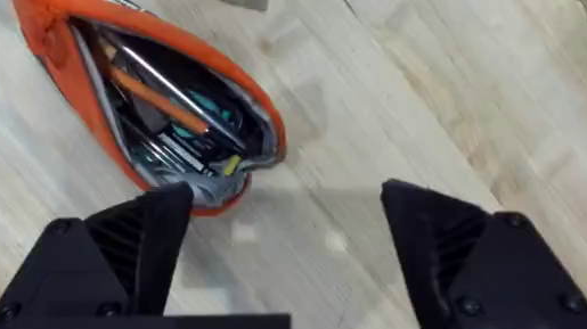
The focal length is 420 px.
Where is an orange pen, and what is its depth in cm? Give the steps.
Pixel: (152, 97)
Opposite edges: (108, 71), (207, 130)
Apparent size = sqrt((207 - 108)^2 + (130 - 71)^2) = 115 px
Real size ≈ 8.6 cm
Distance from the camera = focal length * real size / apparent size = 420 * 8.6 / 115 = 31.4 cm
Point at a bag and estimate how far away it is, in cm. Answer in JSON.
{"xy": [51, 32], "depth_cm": 28.0}
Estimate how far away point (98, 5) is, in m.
0.267
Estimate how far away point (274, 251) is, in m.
0.366
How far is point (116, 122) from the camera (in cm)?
27.2
